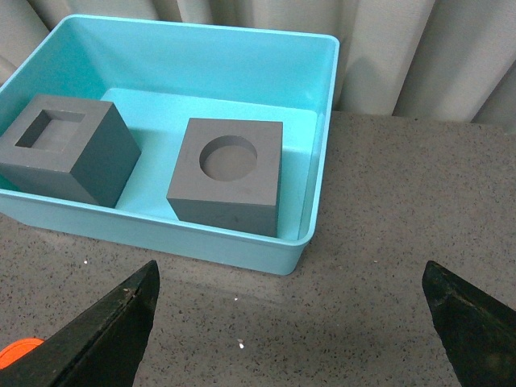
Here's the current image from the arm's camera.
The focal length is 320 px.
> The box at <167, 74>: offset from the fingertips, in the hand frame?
Go 12.7 cm left, 0.0 cm up and 36.1 cm forward.
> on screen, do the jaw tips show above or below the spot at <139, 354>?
The jaw tips appear above the spot at <139, 354> in the photo.
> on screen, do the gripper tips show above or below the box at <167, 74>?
In the 2D image, the gripper tips are below the box at <167, 74>.
